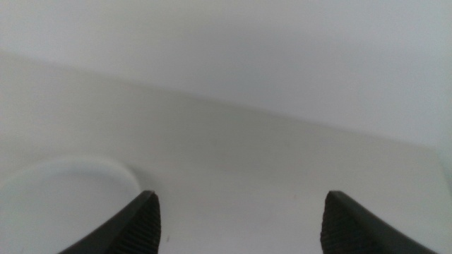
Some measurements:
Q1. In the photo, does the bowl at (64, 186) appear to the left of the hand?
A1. yes

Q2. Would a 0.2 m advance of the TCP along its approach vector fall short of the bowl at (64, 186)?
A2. yes

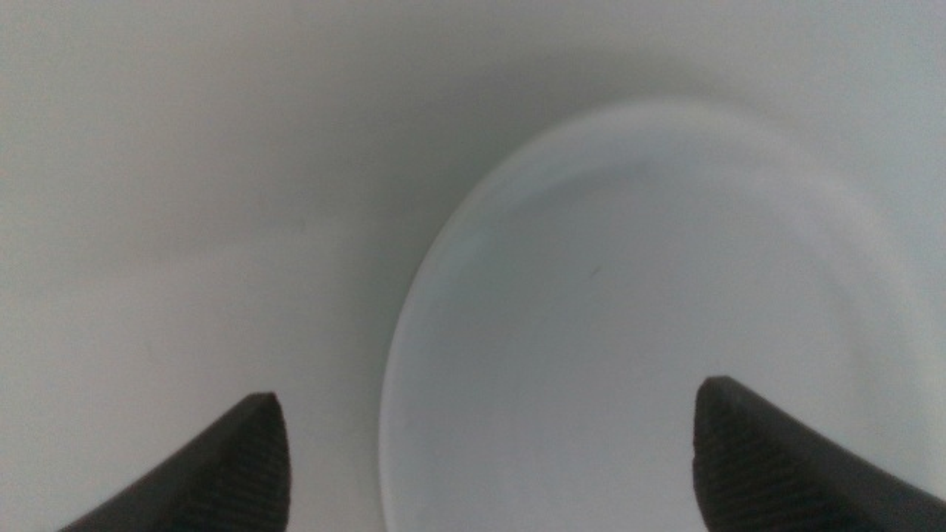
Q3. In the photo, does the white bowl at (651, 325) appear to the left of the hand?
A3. no

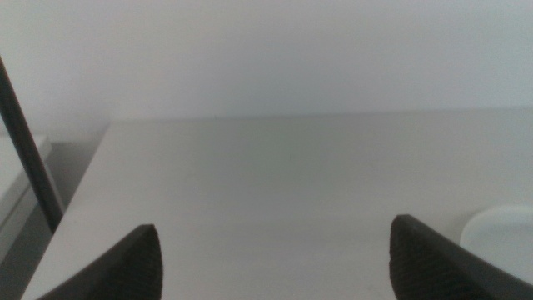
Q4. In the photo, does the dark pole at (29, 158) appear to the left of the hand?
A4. yes

